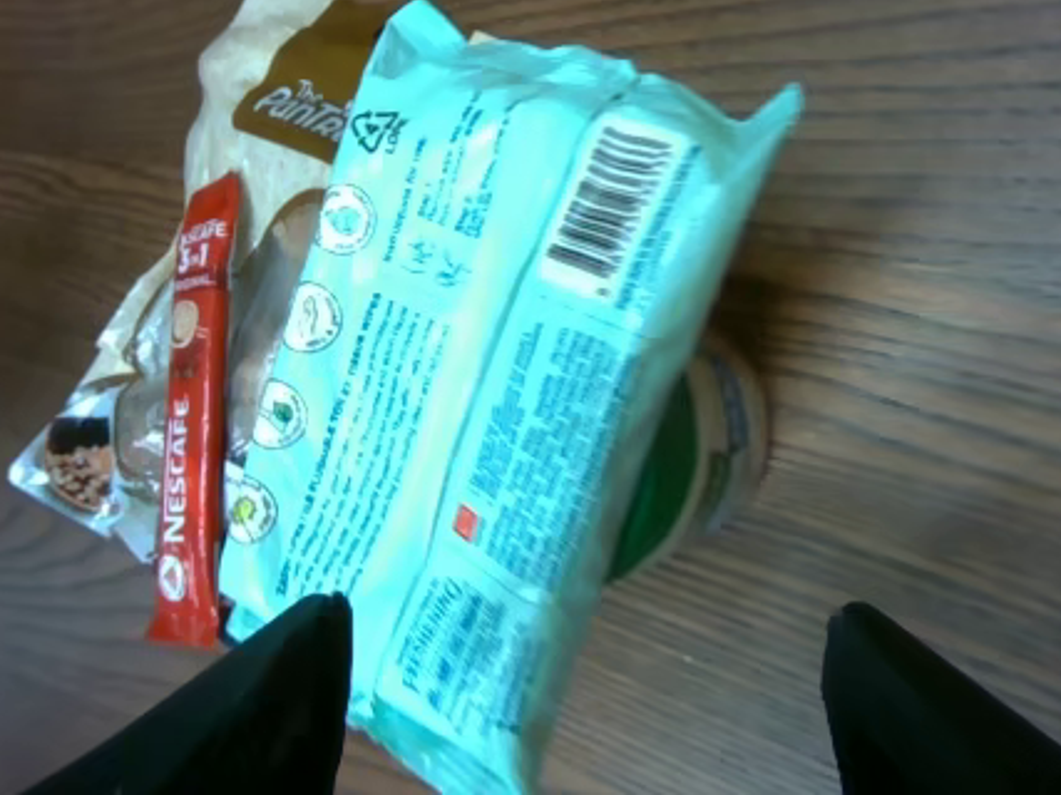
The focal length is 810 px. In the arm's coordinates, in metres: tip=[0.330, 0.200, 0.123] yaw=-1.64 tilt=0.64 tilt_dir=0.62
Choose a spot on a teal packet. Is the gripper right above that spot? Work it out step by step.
Teal packet: pixel (542, 190)
Spot straight below the gripper: (807, 501)
Offset right in the image ≈ -0.023 m
Offset up in the image ≈ 0.062 m
Image right, in the arm's axes = (cos(yaw), sin(yaw)) = (cos(-1.64), sin(-1.64)) = (-0.069, -0.998)
Image up, in the arm's axes = (-sin(yaw), cos(yaw)) = (0.998, -0.069)
Move = offset right × image right + offset up × image up = -0.023 × (-0.069, -0.998) + 0.062 × (0.998, -0.069) = (0.063, 0.019) m
Goal = tip + move = (0.330, 0.200) + (0.063, 0.019) = (0.393, 0.219) m
Distance to move = √(0.063² + 0.019²) = 0.066 m
Lined up (within 0.02 m)? 0.066 ≥ 0.02, so no
